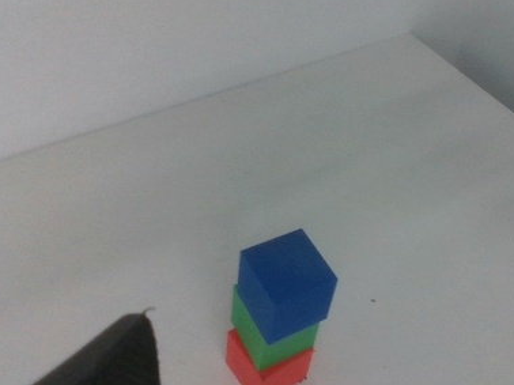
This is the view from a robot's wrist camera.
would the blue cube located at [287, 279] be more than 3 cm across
Yes
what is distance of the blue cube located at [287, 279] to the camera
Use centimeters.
40.9 cm
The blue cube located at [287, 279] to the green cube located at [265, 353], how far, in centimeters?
6.5 cm
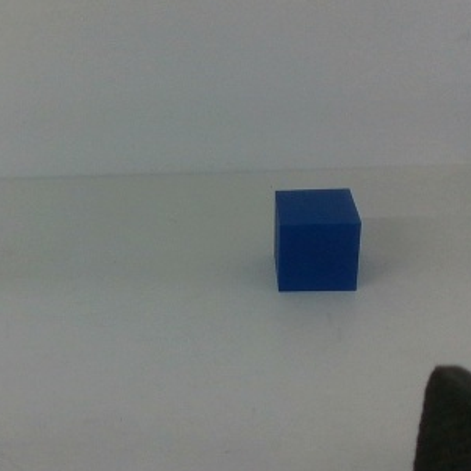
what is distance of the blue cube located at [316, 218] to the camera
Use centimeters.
43.5 cm
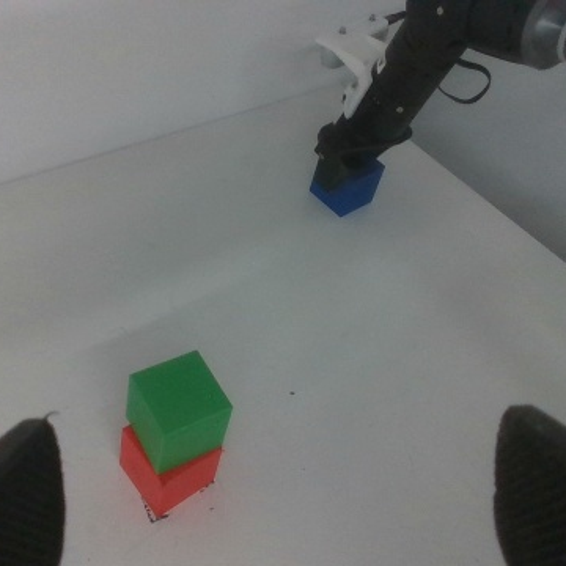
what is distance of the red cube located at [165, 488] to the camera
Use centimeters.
46.3 cm
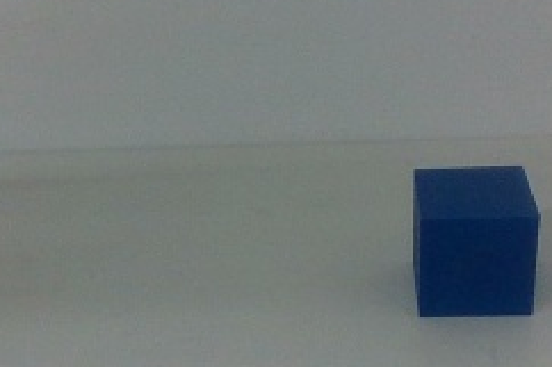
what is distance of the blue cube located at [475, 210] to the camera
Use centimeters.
43.4 cm
